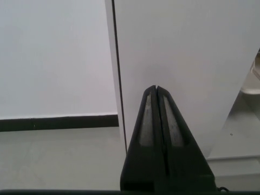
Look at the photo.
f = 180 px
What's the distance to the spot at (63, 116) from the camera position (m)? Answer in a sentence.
The image puts the spot at (63, 116) at a depth of 0.732 m.

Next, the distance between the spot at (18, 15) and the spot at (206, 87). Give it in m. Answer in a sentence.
The direct distance between the spot at (18, 15) and the spot at (206, 87) works out to 0.505 m.

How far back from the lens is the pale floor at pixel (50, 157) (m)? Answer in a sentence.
From the lens, the pale floor at pixel (50, 157) is about 0.678 m away.

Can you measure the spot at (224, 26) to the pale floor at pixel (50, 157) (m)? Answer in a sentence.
Measured in 3D, the distance from the spot at (224, 26) to the pale floor at pixel (50, 157) is 0.694 m.

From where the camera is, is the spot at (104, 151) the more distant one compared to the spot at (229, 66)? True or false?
True

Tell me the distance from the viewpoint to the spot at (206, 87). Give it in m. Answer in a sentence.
Looking through the camera, the spot at (206, 87) is about 0.307 m away.

